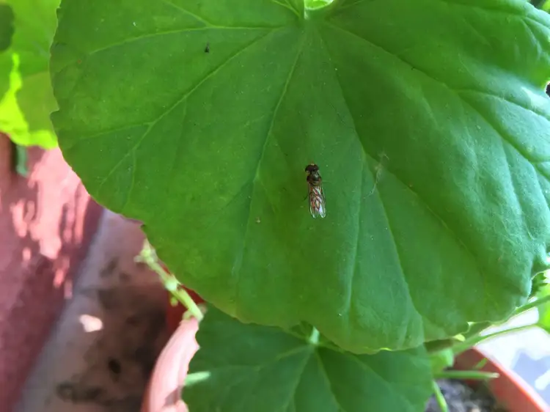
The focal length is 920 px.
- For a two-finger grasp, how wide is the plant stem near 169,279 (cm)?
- 0.3 cm
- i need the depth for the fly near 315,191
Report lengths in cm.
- 16.1 cm
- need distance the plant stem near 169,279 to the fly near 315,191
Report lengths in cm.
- 8.6 cm
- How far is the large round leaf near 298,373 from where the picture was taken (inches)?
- 7.8 in
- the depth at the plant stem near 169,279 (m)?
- 0.237 m
